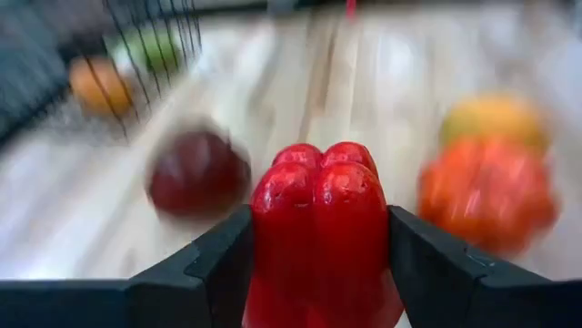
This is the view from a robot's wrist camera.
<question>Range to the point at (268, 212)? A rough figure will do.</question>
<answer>9 centimetres</answer>
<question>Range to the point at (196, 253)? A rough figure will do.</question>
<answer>7 centimetres</answer>
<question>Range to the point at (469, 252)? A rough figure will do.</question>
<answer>7 centimetres</answer>
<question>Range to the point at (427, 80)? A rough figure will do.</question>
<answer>35 centimetres</answer>
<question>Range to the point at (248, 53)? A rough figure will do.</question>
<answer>47 centimetres</answer>
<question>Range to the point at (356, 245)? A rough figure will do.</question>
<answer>9 centimetres</answer>
